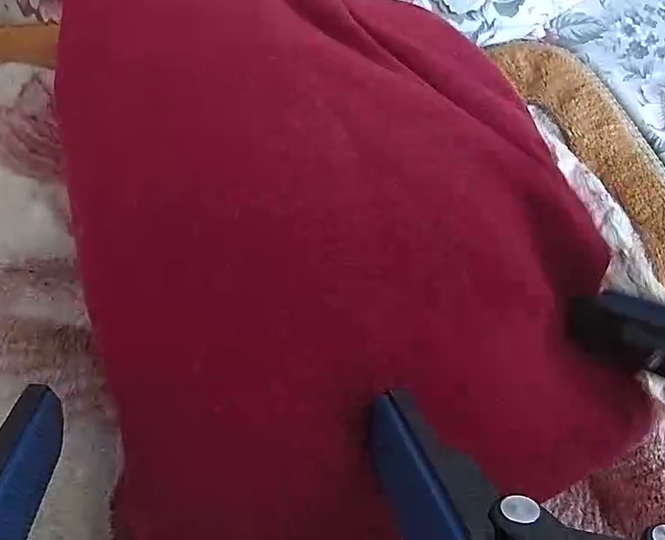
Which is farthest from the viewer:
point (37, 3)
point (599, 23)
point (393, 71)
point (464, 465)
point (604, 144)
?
point (599, 23)

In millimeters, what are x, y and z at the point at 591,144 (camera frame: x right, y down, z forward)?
(187, -86, 359)

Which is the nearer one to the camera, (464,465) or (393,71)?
(464,465)

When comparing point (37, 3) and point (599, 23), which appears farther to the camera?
point (599, 23)

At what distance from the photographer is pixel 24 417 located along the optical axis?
0.089 metres

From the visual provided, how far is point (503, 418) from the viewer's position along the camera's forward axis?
141 mm

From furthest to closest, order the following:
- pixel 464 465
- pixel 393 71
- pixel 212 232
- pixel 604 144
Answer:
pixel 604 144 → pixel 393 71 → pixel 212 232 → pixel 464 465

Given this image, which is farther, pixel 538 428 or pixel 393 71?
pixel 393 71

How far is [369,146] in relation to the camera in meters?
0.160

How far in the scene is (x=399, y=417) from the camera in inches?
4.28

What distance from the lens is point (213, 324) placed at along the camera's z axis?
0.125 m

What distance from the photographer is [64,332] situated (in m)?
0.154

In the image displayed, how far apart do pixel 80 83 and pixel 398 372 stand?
0.415 ft

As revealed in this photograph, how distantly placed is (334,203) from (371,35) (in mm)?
103

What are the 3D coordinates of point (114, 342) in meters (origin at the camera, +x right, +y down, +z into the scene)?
(-0.050, 0.017, 0.121)

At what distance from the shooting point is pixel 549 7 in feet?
1.329

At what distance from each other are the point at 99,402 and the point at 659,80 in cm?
44.6

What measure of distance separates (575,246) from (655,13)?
375 millimetres

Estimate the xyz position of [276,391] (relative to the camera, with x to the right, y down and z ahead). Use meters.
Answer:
(-0.012, 0.027, 0.121)

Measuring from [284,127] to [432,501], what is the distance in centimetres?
10.8

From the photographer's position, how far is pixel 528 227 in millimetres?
174

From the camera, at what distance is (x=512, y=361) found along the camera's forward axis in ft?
0.492

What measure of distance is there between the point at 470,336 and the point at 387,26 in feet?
0.458
